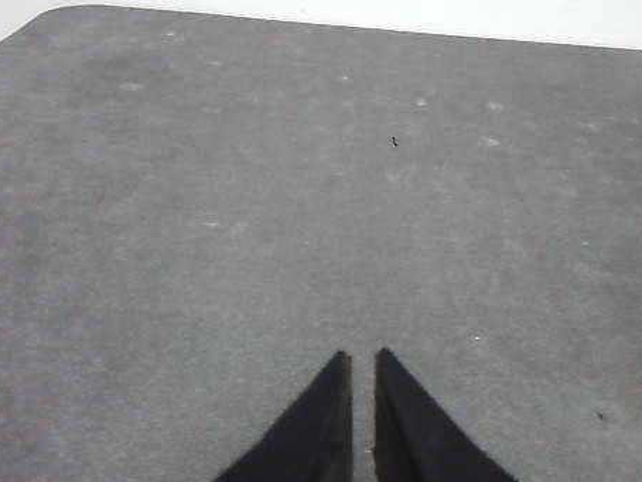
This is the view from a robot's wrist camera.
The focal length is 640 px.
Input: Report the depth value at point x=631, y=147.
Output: 49.3 centimeters.
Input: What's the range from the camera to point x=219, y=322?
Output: 30.4 centimeters.
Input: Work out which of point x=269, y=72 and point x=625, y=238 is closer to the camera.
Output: Point x=625, y=238.
